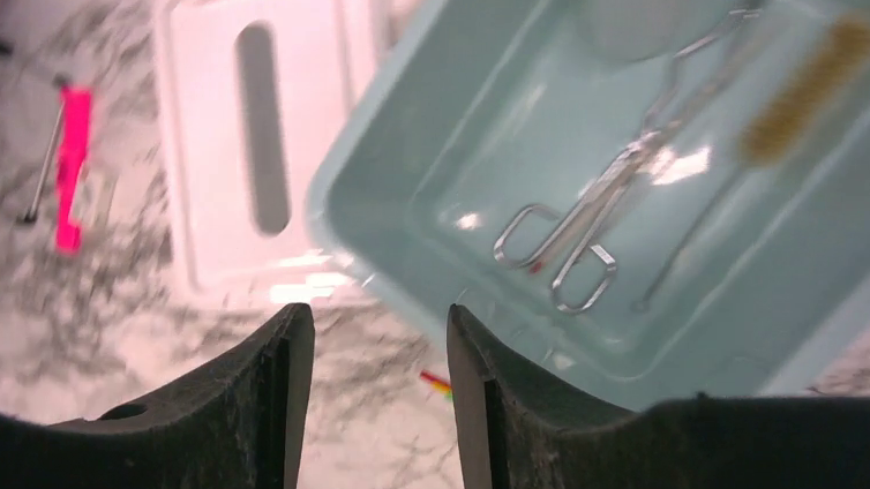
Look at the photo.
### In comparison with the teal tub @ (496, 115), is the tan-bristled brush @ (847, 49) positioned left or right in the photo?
Right.

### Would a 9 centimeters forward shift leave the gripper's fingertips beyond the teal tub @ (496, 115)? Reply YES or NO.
NO.

